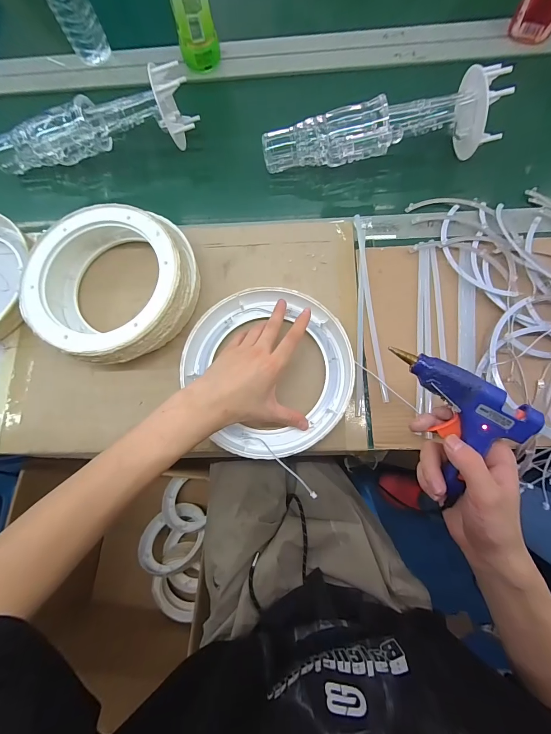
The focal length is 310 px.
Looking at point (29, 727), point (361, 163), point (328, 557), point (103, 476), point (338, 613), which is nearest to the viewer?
point (29, 727)

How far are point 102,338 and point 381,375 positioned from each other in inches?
13.83

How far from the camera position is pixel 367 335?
419mm

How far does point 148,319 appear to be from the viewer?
0.382 m

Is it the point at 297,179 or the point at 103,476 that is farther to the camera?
the point at 297,179

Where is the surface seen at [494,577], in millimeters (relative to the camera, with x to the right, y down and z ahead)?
(196, 188, 279)

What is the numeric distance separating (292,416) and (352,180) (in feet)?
1.360

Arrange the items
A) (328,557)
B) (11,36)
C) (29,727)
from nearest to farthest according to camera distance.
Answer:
(29,727) → (328,557) → (11,36)

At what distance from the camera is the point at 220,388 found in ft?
1.048

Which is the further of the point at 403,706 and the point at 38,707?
the point at 403,706

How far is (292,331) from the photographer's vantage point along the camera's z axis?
1.201ft

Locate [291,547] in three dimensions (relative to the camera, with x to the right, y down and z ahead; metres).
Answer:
(0.023, 0.256, 0.442)

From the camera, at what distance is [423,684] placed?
0.294 meters

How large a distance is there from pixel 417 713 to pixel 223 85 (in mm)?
824

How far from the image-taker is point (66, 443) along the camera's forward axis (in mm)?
427

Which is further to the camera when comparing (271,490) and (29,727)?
(271,490)

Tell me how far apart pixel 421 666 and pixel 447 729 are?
54 millimetres

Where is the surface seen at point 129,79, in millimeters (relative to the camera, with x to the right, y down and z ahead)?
(-295, -582, 630)

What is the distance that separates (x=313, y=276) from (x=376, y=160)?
0.816 feet

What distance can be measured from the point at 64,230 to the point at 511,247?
0.596 meters

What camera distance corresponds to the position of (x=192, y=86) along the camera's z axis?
503mm

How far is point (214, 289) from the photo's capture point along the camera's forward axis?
45.4cm

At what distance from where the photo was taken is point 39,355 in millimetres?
449
